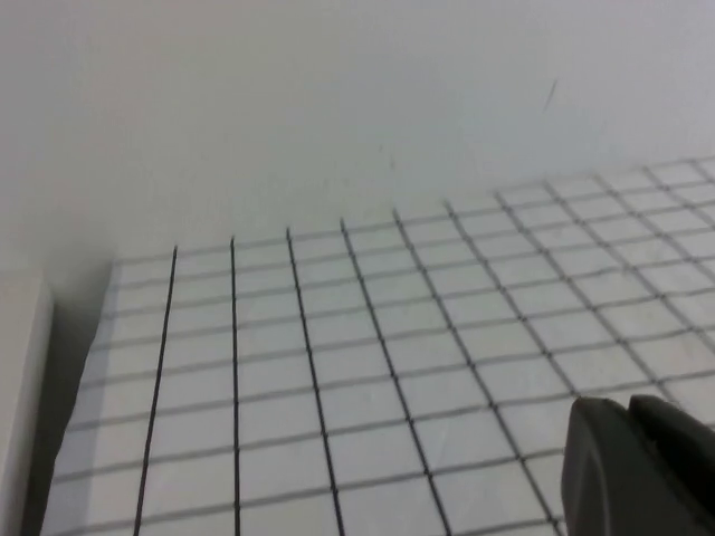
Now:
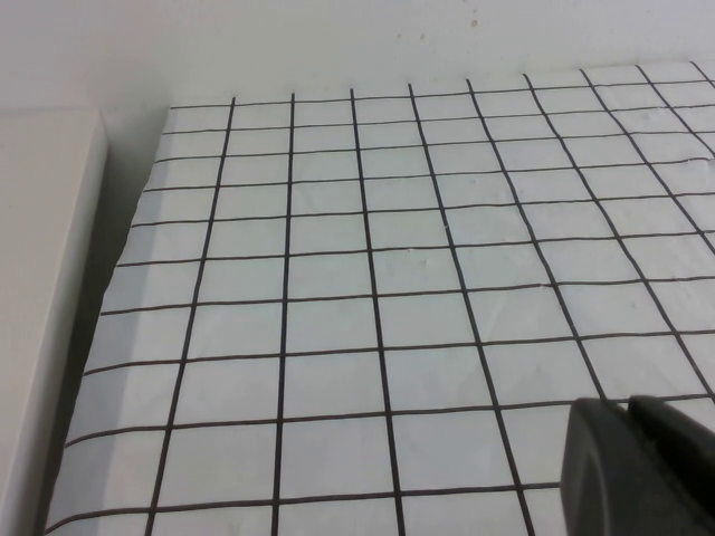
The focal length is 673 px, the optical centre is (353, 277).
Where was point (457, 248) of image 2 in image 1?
[397, 380]
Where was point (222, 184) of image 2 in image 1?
[169, 336]
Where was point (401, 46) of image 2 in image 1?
[329, 187]
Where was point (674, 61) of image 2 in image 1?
[577, 178]
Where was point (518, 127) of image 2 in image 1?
[444, 253]
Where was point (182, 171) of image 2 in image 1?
[129, 326]
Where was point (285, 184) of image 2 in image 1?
[230, 330]
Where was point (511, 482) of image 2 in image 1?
out of view
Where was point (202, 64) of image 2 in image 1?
[143, 219]
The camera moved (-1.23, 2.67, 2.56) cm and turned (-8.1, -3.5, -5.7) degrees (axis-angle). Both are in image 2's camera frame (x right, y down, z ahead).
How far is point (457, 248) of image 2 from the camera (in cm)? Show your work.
Same point in image 1: (397, 380)
Lens distortion: small
Without the rotation = (397, 380) rotated by (8.1, 3.5, 5.7) degrees = (432, 290)
Shift in y = 290 - 248 = 42 px
Pixels from centre = 290 - 277 = 13 px
Depth = (focal length * move down - pixels from centre * move ahead) / shift = (673 * 2.67 - 13 * 2.56) / 42 = (1796.91 - 33.28) / 42 = 1763.63 / 42 = 42.0 cm
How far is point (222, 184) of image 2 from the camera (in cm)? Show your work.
Same point in image 1: (169, 336)
Lens distortion: small
Without the rotation = (169, 336) rotated by (8.1, 3.5, 5.7) degrees = (212, 224)
Shift in y = 224 - 184 = 40 px
Pixels from centre = 224 - 277 = -53 px
Depth = (focal length * move down - pixels from centre * move ahead) / shift = (673 * 2.67 - (-53) * 2.56) / 40 = (1796.91 - (-135.68)) / 40 = 1932.59 / 40 = 48.3 cm
